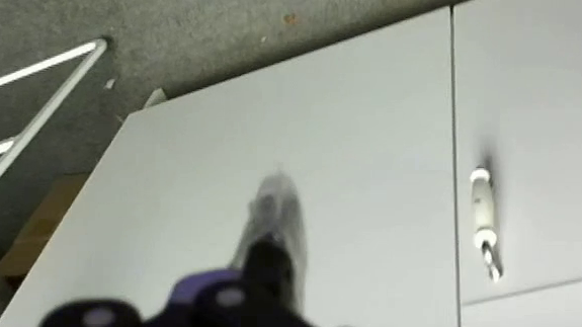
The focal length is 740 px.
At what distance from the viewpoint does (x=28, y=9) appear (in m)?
1.334

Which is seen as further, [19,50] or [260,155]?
[19,50]

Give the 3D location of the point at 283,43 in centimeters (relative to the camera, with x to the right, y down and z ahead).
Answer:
(-1.0, -20.5, 126.7)

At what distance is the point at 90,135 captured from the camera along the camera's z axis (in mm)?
1447

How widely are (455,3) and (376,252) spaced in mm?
614

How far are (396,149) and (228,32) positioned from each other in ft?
1.773

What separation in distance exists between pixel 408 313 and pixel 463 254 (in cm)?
7.2

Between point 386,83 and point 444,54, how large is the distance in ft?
0.281

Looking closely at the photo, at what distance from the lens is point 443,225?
685 mm

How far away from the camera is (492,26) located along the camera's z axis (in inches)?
37.92

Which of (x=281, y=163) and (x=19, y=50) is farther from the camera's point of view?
(x=19, y=50)

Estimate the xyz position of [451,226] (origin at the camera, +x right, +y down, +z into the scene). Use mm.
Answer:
(149, 58, 678)

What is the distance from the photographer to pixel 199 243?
879mm

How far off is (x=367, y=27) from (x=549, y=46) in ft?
1.374

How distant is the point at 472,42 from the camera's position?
959mm

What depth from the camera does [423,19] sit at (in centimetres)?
108.4

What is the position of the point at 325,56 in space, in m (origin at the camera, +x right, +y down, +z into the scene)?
(0.055, -0.167, 1.154)

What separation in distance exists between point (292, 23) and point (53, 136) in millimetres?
540

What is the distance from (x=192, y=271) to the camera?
83.7 cm

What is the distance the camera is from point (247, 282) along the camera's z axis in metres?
0.122
